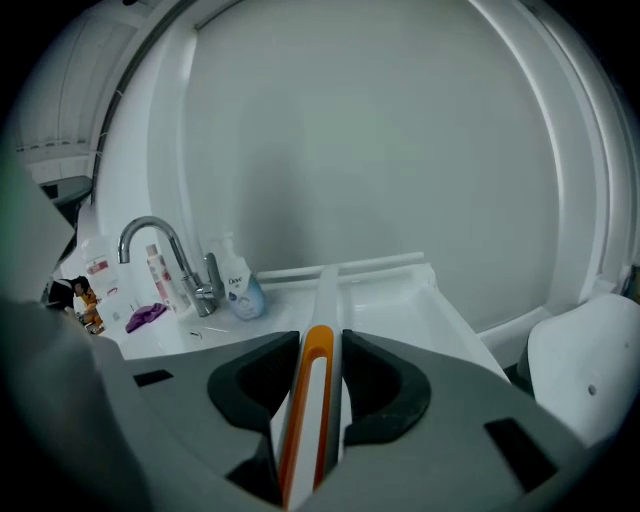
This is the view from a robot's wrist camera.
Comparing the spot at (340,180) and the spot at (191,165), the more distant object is the spot at (191,165).
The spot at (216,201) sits 437 mm from the camera.
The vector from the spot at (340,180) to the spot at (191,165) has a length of 579 mm.
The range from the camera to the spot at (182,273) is 280 mm.
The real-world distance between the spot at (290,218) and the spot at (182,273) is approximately 305 mm.
